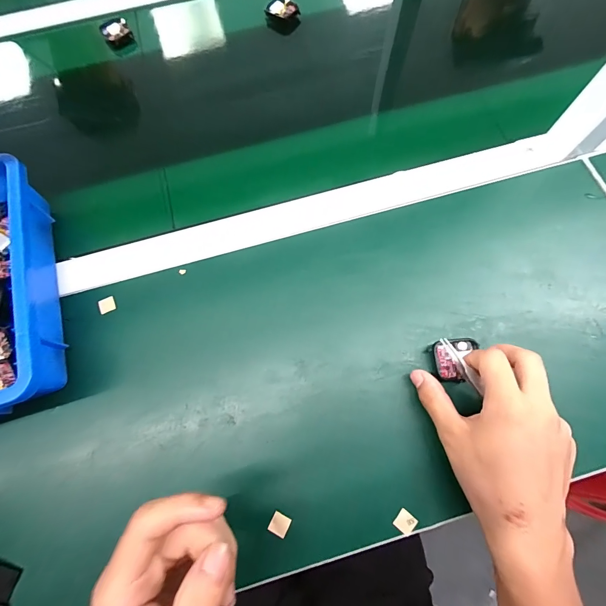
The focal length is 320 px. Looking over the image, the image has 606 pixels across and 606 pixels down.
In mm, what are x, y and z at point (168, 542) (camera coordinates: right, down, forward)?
(-79, 140, 187)

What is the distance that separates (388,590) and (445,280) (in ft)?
1.088

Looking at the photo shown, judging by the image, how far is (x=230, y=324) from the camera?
33.6cm

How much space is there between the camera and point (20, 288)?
0.904 ft

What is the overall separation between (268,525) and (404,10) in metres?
0.839

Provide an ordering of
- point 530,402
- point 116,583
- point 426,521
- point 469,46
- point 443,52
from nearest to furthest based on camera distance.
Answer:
point 116,583
point 530,402
point 426,521
point 469,46
point 443,52

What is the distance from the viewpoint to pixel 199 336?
33.1 centimetres

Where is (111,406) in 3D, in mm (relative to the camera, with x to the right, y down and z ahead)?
(-183, 100, 306)

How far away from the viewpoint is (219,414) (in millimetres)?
299

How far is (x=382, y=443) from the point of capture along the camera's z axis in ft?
0.960

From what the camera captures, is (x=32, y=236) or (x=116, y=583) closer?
(x=116, y=583)

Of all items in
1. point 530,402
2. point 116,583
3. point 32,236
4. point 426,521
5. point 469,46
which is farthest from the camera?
point 469,46

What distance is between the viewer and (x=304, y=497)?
0.279 m

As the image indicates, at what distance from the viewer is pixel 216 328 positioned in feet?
1.097

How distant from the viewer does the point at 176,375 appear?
1.038 ft

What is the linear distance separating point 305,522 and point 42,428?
25.9 cm

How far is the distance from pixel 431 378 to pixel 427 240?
157mm

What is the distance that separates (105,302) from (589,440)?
0.490 meters

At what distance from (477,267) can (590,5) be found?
94.8 centimetres

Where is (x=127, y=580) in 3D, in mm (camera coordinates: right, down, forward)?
(-91, 145, 166)

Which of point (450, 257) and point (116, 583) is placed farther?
point (450, 257)

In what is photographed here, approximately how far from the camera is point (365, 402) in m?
0.303

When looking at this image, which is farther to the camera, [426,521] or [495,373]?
[426,521]
